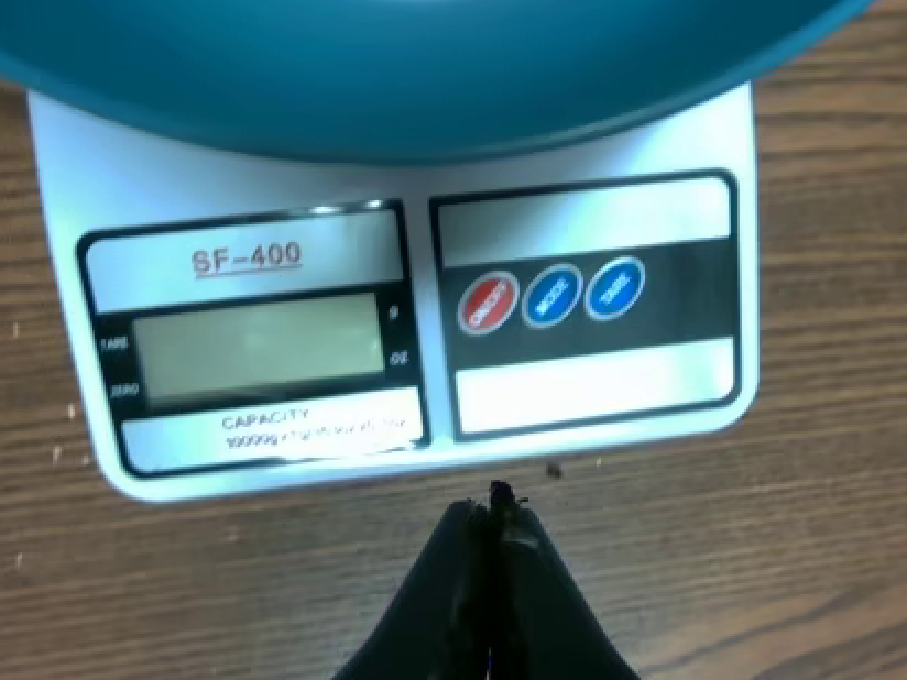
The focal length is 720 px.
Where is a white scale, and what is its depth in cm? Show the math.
Pixel: (348, 320)
Edge pixels: (62, 298), (755, 292)
Size in the image = √((755 - 62)² + (298 - 292)²) = 693 px
Physical size ≈ 15.1 cm
Depth = focal length · physical size / size in the image = 720 · 15.1 / 693 = 15.7 cm
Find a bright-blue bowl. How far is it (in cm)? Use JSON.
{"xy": [368, 25], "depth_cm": 13.1}
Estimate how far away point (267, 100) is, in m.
0.088
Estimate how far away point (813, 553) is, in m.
0.189
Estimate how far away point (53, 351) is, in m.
0.168
